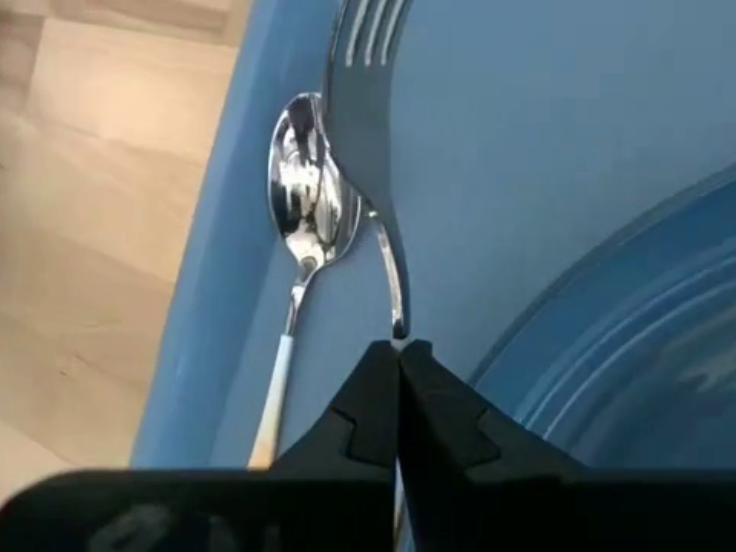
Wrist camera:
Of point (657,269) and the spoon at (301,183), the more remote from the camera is the spoon at (301,183).
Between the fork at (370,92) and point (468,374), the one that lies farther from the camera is point (468,374).
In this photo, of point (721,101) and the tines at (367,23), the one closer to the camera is the tines at (367,23).
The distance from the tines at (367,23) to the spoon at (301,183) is 0.074 meters.
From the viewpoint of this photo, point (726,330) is 0.122 meters away.
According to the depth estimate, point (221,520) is 0.036 meters from the camera.
